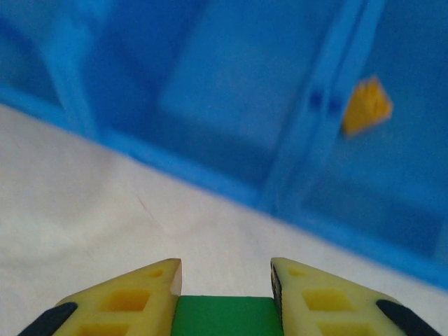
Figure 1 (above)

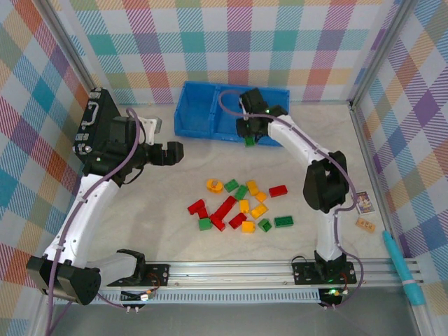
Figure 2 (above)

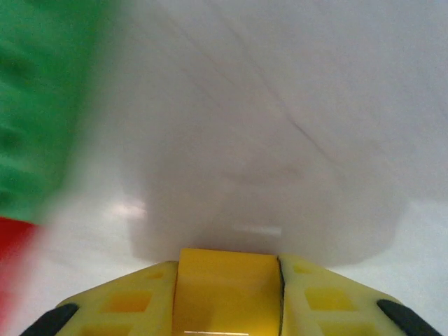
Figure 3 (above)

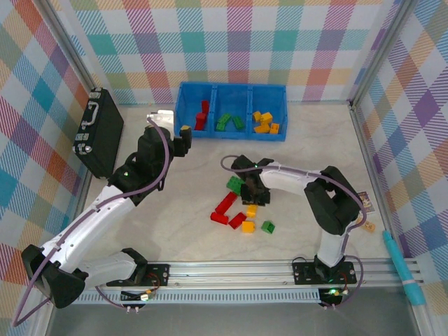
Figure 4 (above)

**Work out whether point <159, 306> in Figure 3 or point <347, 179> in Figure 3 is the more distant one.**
point <347, 179> in Figure 3

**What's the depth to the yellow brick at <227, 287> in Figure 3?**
0.076 meters

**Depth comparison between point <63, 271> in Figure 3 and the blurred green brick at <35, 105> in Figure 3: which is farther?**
point <63, 271> in Figure 3

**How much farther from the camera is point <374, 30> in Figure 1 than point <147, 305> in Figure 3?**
0.079 meters

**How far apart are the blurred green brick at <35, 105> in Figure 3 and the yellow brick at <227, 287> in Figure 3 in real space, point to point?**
0.065 meters

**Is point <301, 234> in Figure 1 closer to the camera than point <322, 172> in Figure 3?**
no

